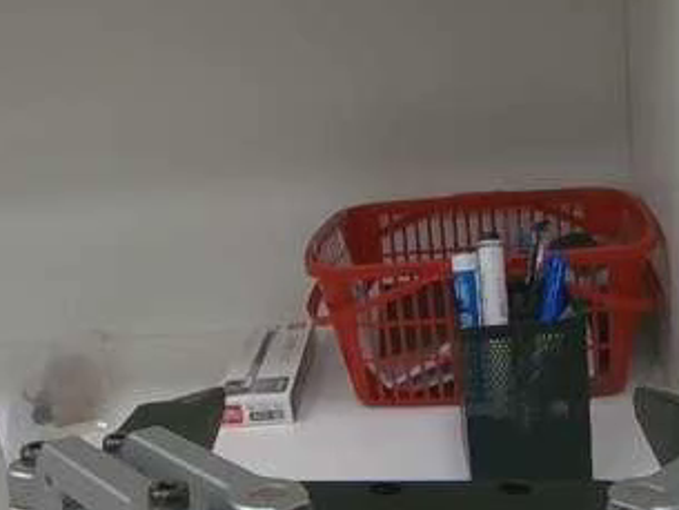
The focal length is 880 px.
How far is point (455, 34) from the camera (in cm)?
72.3
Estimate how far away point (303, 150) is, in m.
0.76
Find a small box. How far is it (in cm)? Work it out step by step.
Pixel: (266, 375)
Endpoints: (228, 375), (303, 375)
Size in pixels = 303 − 228 = 75 px
Physical size ≈ 5.9 cm
Depth = focal length × physical size ÷ size in pixels = 880 × 5.9 ÷ 75 = 69.2 cm
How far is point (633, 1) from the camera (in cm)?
65.8
